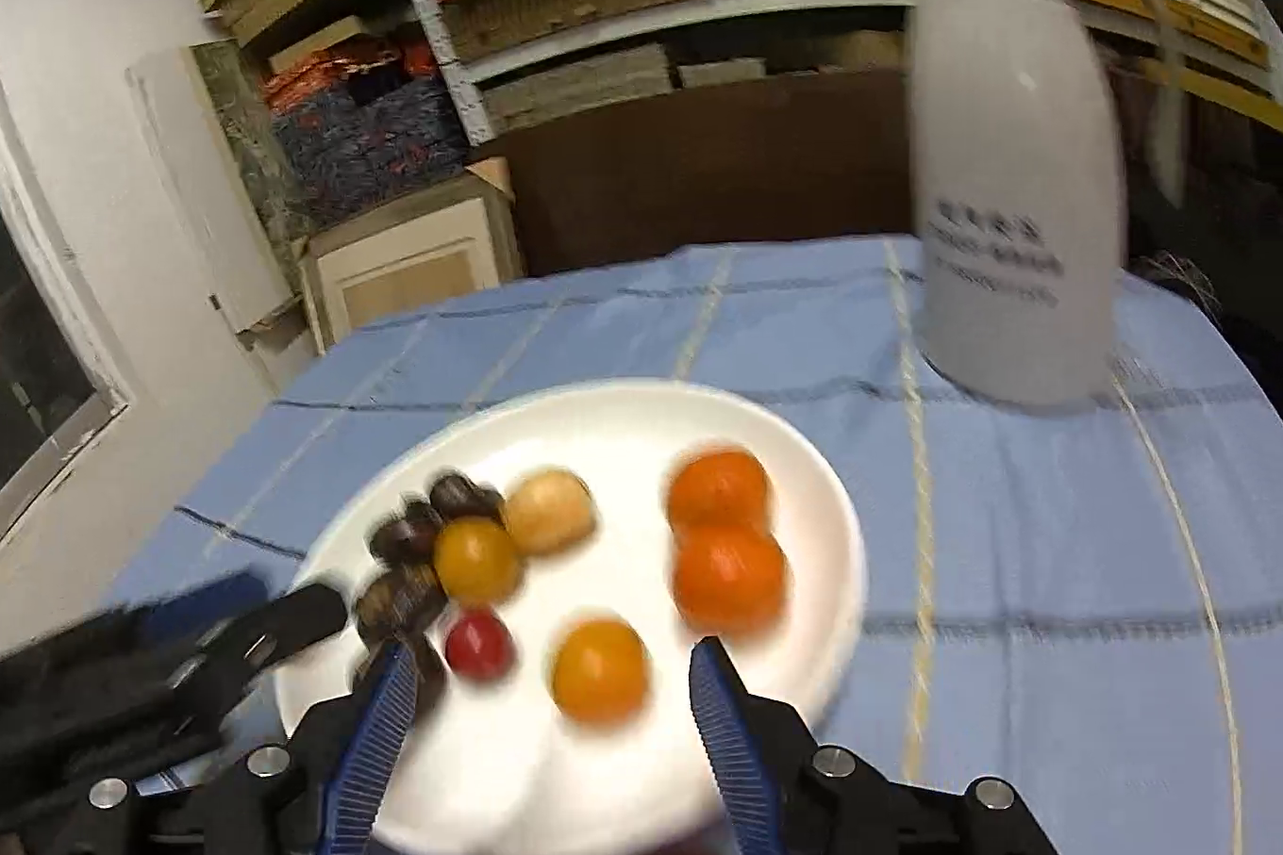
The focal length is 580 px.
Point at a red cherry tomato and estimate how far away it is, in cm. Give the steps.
Position in the image: (480, 649)
Opposite edges: (453, 625), (507, 670)
Apparent size = sqrt((507 - 453)**2 + (670 - 625)**2) = 70 px
Physical size ~ 2.8 cm
Depth = focal length * physical size / apparent size = 580 * 2.8 / 70 = 23.2 cm
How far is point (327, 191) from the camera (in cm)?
132.1
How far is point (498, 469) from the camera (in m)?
0.33
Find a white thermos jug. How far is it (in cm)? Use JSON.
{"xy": [1024, 283], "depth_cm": 21.0}
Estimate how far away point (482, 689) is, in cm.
23.2
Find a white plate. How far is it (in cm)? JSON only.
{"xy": [501, 784], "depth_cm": 19.6}
